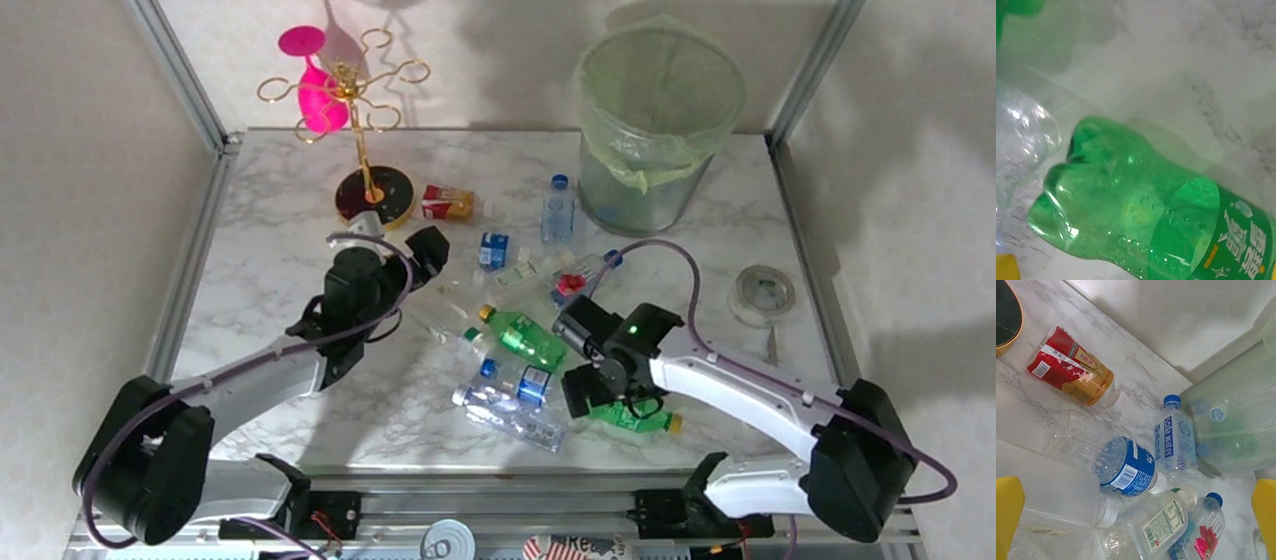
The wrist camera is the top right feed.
Along the approach vector, what's the offset from the TCP to the green bottle at x=1151, y=232 in centimetres?
2.0 cm

How far across, left or right, is the green bottle at x=1151, y=232 from the jaws in centimetres?
0.2 cm right

